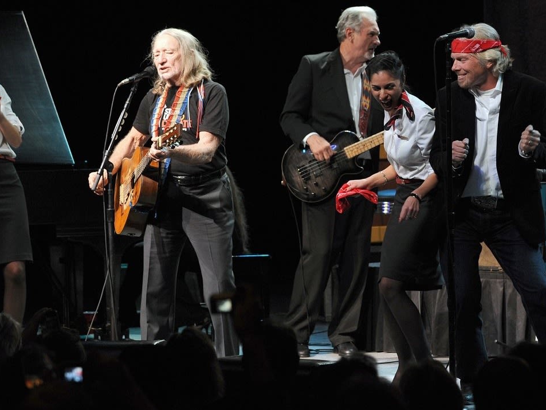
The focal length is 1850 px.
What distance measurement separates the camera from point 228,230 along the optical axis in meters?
10.3

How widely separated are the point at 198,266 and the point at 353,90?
110 inches

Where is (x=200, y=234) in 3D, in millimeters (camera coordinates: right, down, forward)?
(-396, 160, 10160)

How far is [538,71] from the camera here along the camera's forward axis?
16407 mm

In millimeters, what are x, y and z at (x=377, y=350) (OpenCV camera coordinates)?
(715, 998, 12705)

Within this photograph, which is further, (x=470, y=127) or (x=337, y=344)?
(x=337, y=344)

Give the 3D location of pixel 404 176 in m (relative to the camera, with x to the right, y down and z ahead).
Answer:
(0.66, -0.14, 9.33)

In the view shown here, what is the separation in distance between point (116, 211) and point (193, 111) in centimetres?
98

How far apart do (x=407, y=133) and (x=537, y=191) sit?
2.27ft

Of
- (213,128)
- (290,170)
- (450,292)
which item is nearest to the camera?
(450,292)

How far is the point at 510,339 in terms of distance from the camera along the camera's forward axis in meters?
12.0

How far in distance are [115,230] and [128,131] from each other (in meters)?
8.92

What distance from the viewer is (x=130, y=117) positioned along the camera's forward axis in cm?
1923

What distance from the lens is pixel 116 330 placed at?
10.7 meters

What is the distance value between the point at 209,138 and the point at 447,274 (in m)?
1.86

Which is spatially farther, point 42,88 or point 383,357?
point 42,88

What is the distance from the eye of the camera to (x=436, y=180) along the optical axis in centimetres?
895

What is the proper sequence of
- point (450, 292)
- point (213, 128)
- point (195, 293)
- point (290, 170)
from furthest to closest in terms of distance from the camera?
point (195, 293)
point (290, 170)
point (213, 128)
point (450, 292)

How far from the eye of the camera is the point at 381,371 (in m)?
10.9

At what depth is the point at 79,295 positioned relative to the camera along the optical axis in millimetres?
14544

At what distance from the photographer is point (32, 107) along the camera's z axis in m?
14.9

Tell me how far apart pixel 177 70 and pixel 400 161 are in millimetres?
1706

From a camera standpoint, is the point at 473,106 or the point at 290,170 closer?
the point at 473,106
